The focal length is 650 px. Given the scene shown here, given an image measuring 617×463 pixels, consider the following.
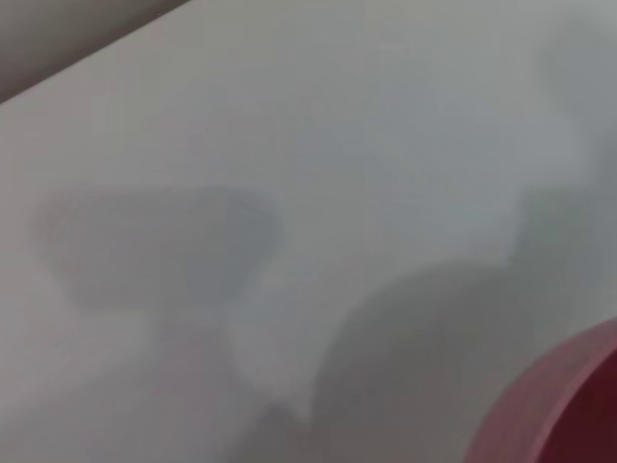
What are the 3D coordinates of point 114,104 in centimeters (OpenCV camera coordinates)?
(-9.0, -5.9, 29.9)

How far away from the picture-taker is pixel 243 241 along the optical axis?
28.2cm

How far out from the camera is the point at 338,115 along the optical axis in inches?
11.97

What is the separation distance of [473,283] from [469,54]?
0.114 m

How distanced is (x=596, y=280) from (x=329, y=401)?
127mm

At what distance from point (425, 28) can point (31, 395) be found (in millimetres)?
244

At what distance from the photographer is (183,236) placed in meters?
0.281

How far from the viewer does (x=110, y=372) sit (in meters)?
0.262

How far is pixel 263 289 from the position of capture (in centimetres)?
27.6

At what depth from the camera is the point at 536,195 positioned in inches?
11.70

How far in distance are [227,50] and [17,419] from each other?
18.8 cm

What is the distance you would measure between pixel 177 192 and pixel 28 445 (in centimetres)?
11.9

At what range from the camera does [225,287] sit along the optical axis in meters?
0.275

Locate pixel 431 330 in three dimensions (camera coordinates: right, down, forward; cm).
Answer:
(5.2, 4.2, 27.5)

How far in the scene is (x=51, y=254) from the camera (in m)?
0.275

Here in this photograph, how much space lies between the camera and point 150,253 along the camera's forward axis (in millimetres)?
278

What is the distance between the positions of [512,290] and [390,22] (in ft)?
0.466

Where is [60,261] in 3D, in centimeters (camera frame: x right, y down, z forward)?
(-10.6, 1.3, 27.5)
